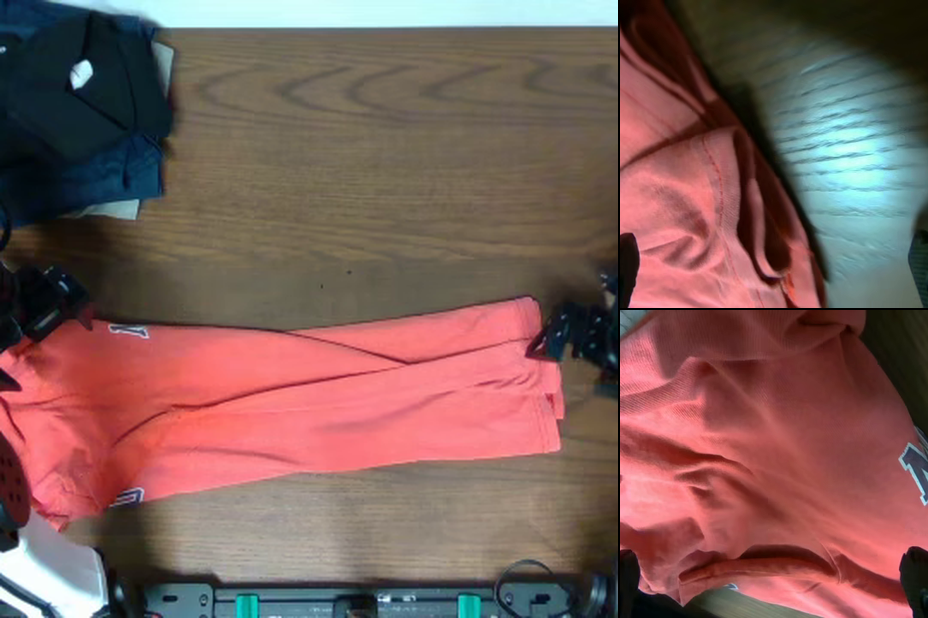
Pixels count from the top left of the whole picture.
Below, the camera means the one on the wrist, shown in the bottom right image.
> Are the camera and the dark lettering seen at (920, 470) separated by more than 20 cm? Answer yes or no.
no
